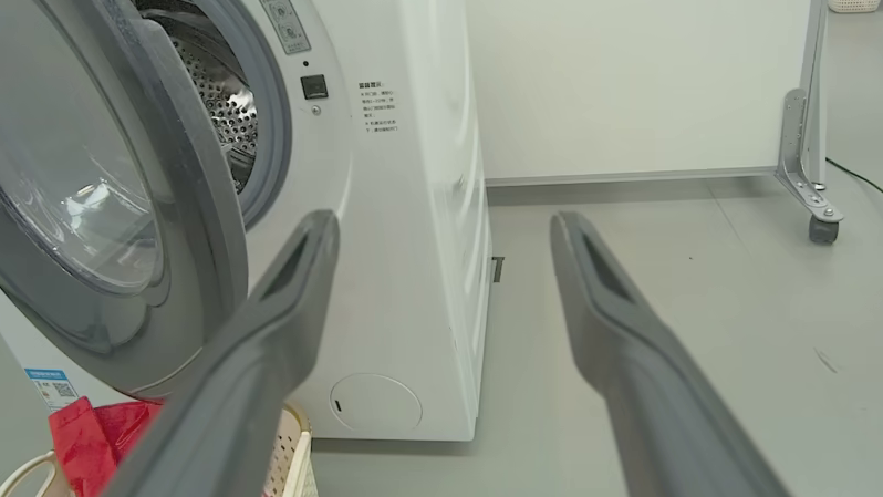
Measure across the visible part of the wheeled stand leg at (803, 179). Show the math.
Real size ~ 27.6 cm
Edge pixels: (783, 110), (823, 244)
Size in pixels = sqrt((823 - 783)**2 + (244 - 110)**2) = 140 px
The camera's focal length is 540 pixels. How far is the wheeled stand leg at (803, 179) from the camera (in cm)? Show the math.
Distance from the camera = focal length * real size / size in pixels = 540 * 27.6 / 140 = 106.5 cm
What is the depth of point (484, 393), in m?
0.799
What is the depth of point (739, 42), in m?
1.008
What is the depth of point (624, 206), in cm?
124.1
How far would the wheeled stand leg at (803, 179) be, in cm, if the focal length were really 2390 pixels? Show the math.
Distance from the camera = focal length * real size / size in pixels = 2390 * 27.6 / 140 = 471.2 cm
